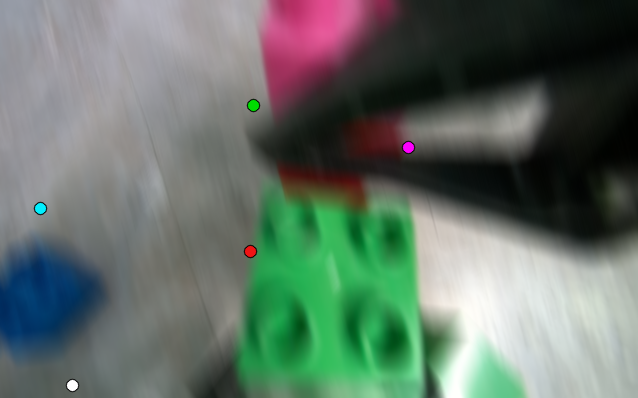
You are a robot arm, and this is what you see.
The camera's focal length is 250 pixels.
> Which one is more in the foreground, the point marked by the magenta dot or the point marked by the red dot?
point marked by the magenta dot
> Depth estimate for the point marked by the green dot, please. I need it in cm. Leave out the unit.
17.6
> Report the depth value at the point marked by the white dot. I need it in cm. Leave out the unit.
11.3
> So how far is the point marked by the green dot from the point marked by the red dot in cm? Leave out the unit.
9.8
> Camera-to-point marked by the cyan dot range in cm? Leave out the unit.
14.3
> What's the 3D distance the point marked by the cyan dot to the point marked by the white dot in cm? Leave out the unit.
9.5
